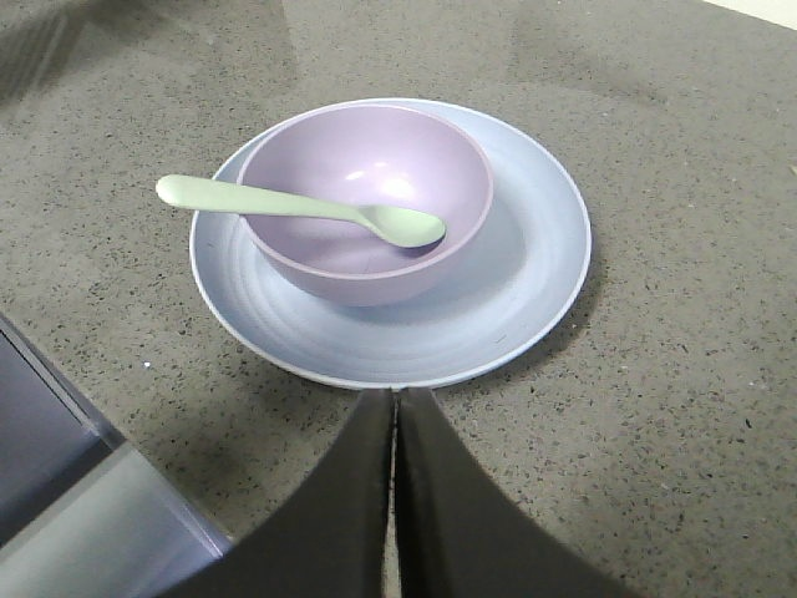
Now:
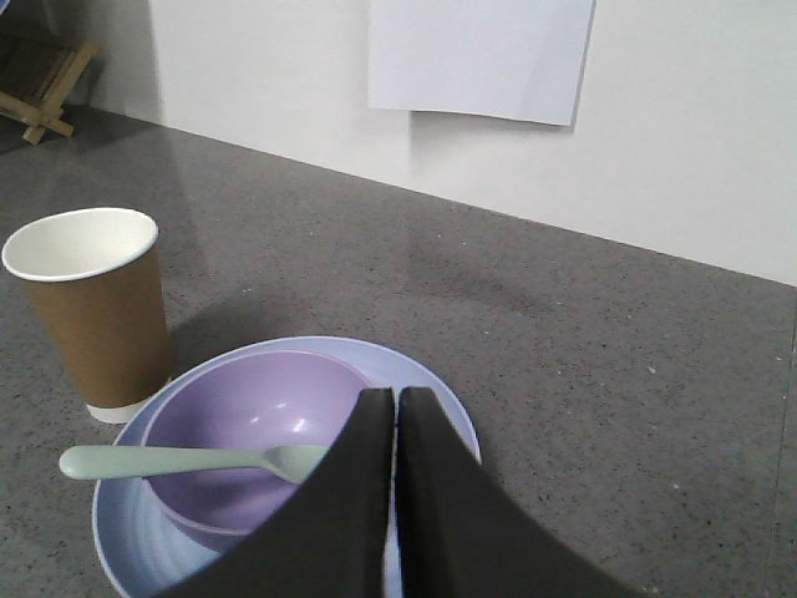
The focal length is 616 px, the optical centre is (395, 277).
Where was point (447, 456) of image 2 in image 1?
on the gripper
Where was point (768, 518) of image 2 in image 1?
out of view
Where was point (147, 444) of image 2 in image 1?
[243, 183]
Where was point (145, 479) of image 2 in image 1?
[242, 216]
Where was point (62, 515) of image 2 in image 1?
[160, 250]
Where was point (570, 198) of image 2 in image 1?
out of view
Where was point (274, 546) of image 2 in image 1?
on the gripper
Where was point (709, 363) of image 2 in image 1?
out of view
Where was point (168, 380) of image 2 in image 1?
[259, 132]
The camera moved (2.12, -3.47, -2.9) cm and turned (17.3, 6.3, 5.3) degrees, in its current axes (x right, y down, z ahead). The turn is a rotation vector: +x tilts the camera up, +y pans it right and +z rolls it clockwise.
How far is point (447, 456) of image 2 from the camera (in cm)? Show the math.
Same point in image 1: it moves with the camera, so can't triangulate
Estimated depth ≈ 8.9 cm
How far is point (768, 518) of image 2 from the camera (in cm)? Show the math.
Same point in image 1: out of view, so can't triangulate
Estimated depth ≈ 37.5 cm
